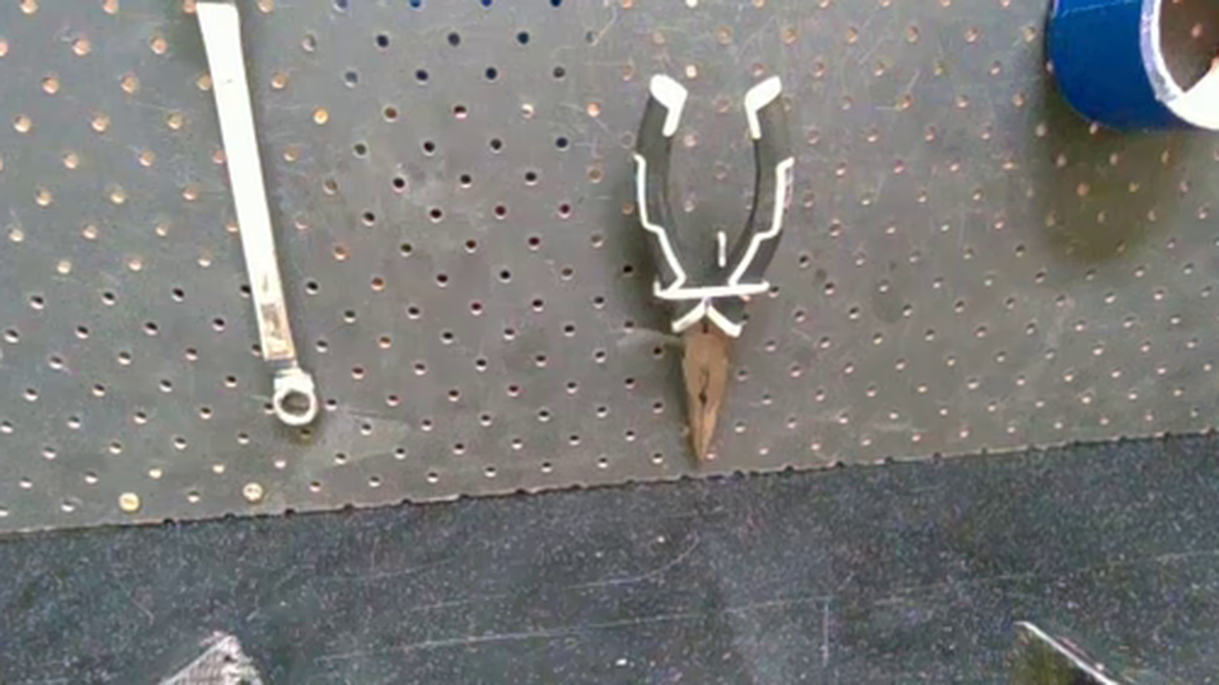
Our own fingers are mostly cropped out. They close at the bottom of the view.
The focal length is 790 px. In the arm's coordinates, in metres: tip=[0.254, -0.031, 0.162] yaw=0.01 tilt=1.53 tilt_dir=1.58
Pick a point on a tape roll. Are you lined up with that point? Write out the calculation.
Tape roll: at (1198, 35)
Going straight down, the gripper lands: below the picture
Error right in the picture ≈ 0.230 m
Error up in the picture ≈ 0.311 m
Picture right, in the arm's axes = (cos(yaw), sin(yaw)) = (cos(0.01), sin(0.01)) = (1.000, 0.010)
Picture up, in the arm's axes = (-sin(yaw), cos(yaw)) = (-0.010, 1.000)
Move = error right · picture right + error up · picture up = 0.230 · (1.000, 0.010) + 0.311 · (-0.010, 1.000) = (0.227, 0.313) m
New position = tip + move = (0.254, -0.031) + (0.227, 0.313) = (0.481, 0.282) m
Length of the move = √(0.227² + 0.313²) = 0.387 m
Lined up (within 0.02 m)? 0.387 ≥ 0.02, so no
